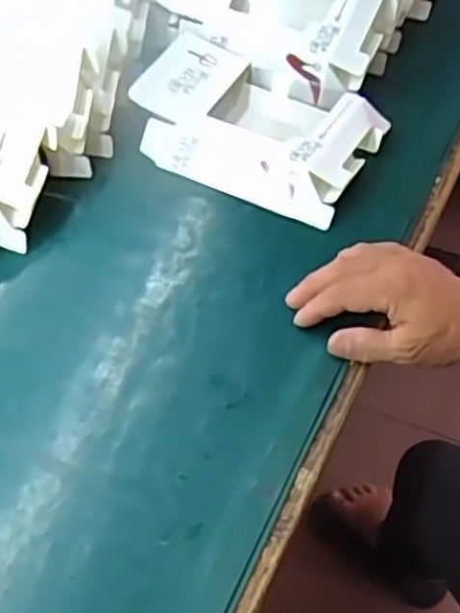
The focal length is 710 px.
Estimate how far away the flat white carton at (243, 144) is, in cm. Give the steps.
Edges: (131, 86), (360, 170)
True span ≈ 21.2 cm
Span in pixels = √((360 − 131)² + (170 − 86)²) = 244 px
Depth = focal length × true span ÷ span in pixels = 710 × 21.2 ÷ 244 = 61.7 cm
